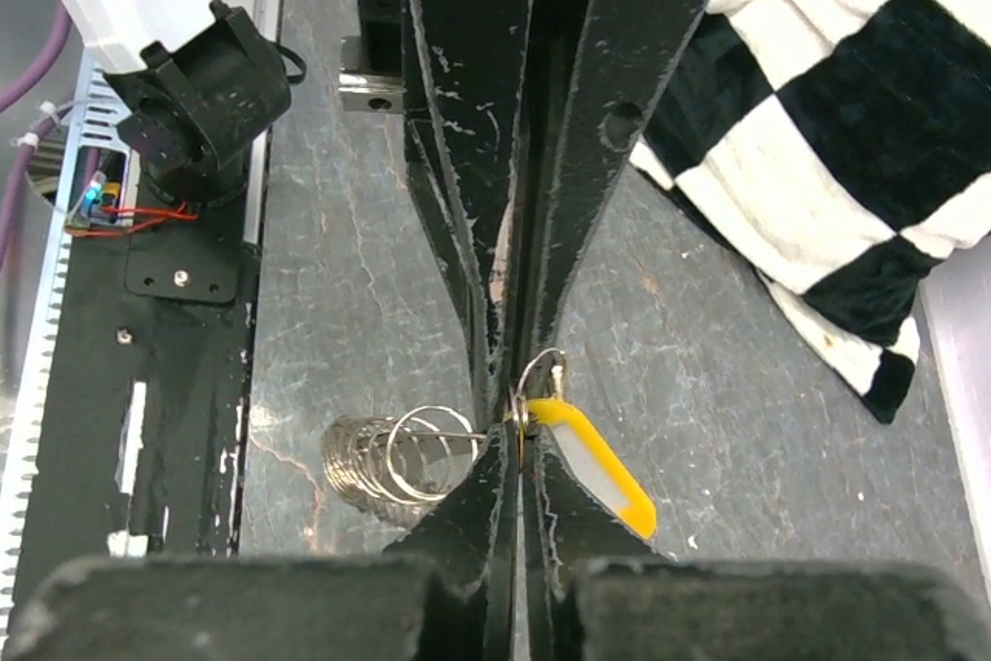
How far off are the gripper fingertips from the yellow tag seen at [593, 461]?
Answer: 1.7 centimetres
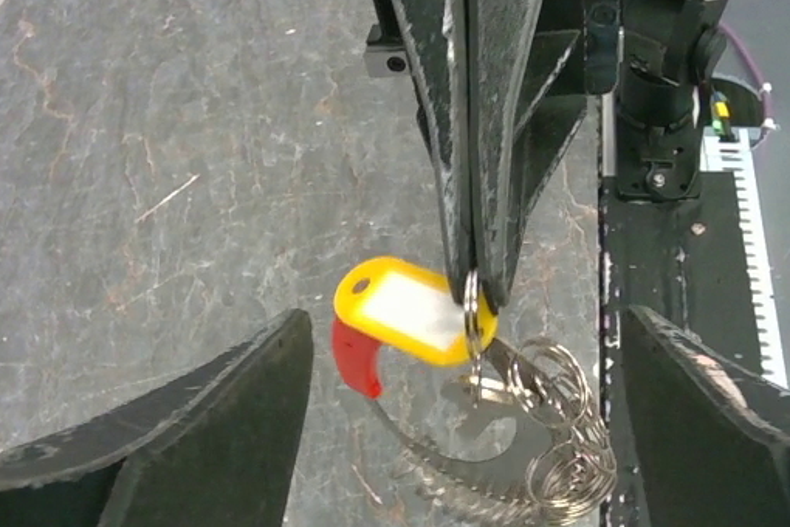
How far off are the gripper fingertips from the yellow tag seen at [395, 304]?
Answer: 2.3 centimetres
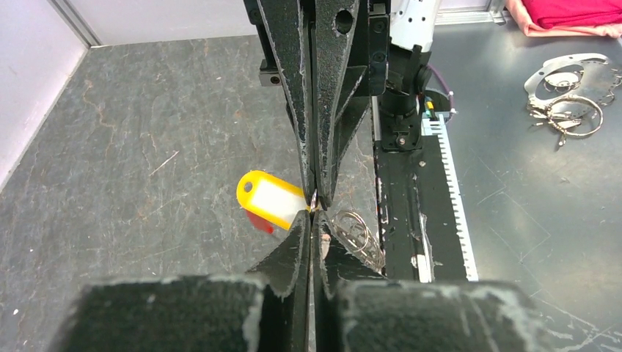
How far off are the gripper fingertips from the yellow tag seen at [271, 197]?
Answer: 2.5 centimetres
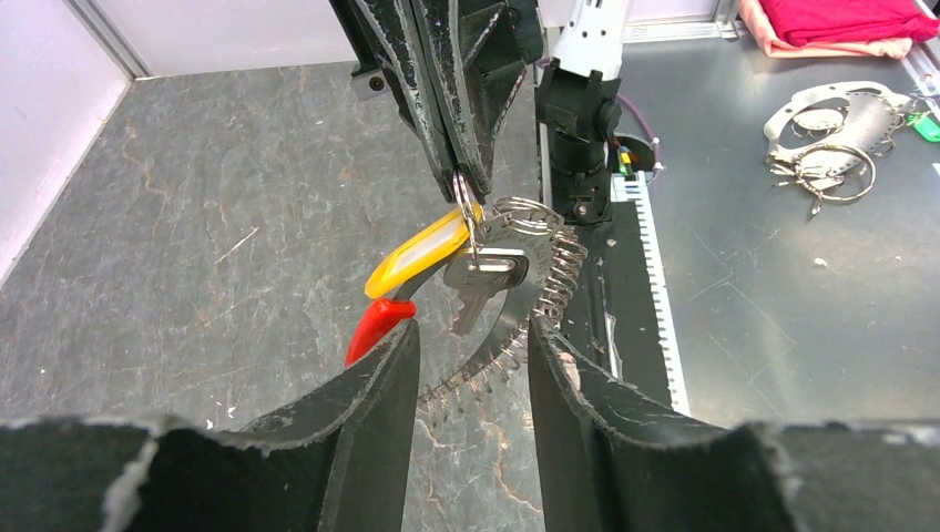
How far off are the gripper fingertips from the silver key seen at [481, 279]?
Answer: 1.6 centimetres
